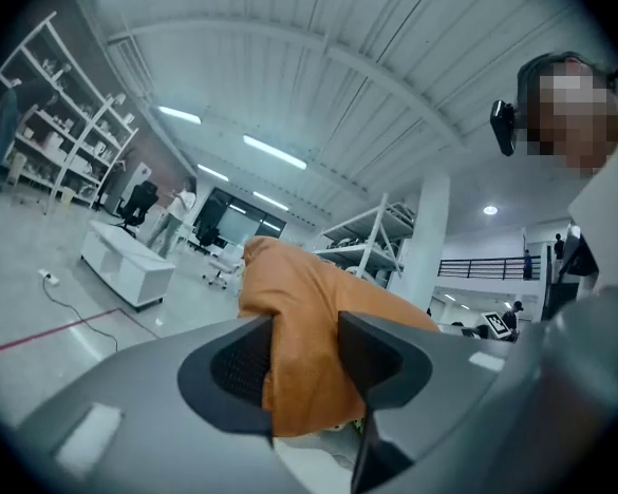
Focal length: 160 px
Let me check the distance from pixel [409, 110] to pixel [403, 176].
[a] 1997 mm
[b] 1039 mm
b
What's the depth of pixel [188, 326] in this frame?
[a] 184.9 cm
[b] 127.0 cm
b
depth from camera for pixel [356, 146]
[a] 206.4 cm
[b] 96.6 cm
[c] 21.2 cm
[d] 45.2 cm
a
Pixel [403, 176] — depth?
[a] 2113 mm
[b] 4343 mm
a
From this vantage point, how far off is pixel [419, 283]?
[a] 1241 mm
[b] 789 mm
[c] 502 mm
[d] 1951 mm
a
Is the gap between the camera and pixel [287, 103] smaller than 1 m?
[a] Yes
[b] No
b
